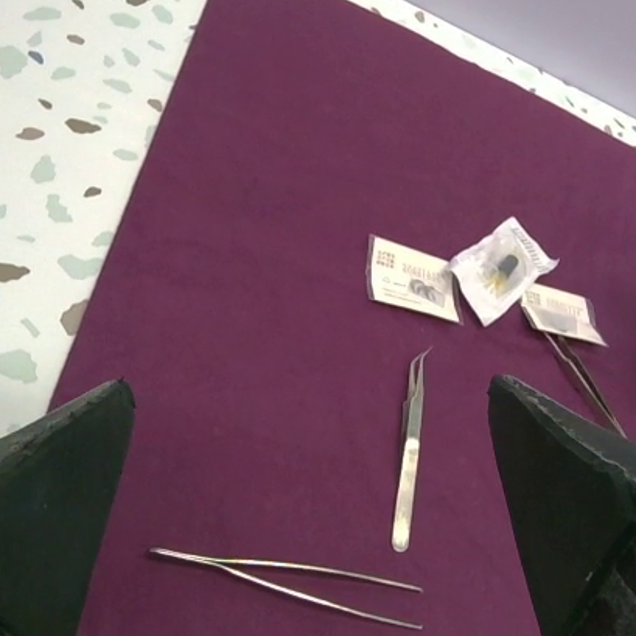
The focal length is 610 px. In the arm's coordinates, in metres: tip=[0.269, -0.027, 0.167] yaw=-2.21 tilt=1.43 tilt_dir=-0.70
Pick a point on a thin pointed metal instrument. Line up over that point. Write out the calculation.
Thin pointed metal instrument: pixel (415, 381)
Going straight down, the gripper lands at: (174, 517)
Error right in the image ~ 0.127 m
Error up in the image ~ 0.088 m
Image right, in the arm's axes = (cos(yaw), sin(yaw)) = (cos(-2.21), sin(-2.21)) = (-0.597, -0.803)
Image up, in the arm's axes = (-sin(yaw), cos(yaw)) = (0.803, -0.597)
Move = error right * image right + error up * image up = 0.127 * (-0.597, -0.803) + 0.088 * (0.803, -0.597) = (-0.005, -0.155) m
Target = tip + move = (0.269, -0.027) + (-0.005, -0.155) = (0.264, -0.182) m
Distance to move = sqrt((-0.005)**2 + (-0.155)**2) = 0.155 m
Lined up before the move (within 0.02 m)? 0.155 >= 0.02, so no
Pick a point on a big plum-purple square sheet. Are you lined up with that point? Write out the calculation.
Big plum-purple square sheet: pixel (319, 129)
Going straight down, the gripper lands at: (174, 517)
Error right in the image ~ 0.063 m
Error up in the image ~ 0.275 m
Image right, in the arm's axes = (cos(yaw), sin(yaw)) = (cos(-2.21), sin(-2.21)) = (-0.597, -0.803)
Image up, in the arm's axes = (-sin(yaw), cos(yaw)) = (0.803, -0.597)
Move = error right * image right + error up * image up = 0.063 * (-0.597, -0.803) + 0.275 * (0.803, -0.597) = (0.183, -0.215) m
Target = tip + move = (0.269, -0.027) + (0.183, -0.215) = (0.452, -0.242) m
Distance to move = sqrt(0.183**2 + (-0.215)**2) = 0.282 m
Lined up (within 0.02 m)? 0.282 >= 0.02, so no
